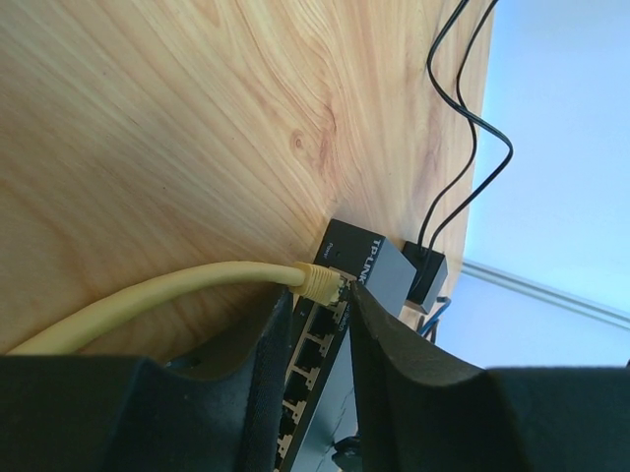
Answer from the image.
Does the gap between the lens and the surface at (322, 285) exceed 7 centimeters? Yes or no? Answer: Yes.
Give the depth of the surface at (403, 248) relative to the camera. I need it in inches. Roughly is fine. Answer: 12 inches.
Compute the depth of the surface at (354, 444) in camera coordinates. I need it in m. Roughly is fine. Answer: 0.20 meters.
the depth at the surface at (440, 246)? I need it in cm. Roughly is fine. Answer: 48 centimeters.
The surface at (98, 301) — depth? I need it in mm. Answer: 78 millimeters.
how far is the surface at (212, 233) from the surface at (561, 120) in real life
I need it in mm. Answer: 430 millimeters.
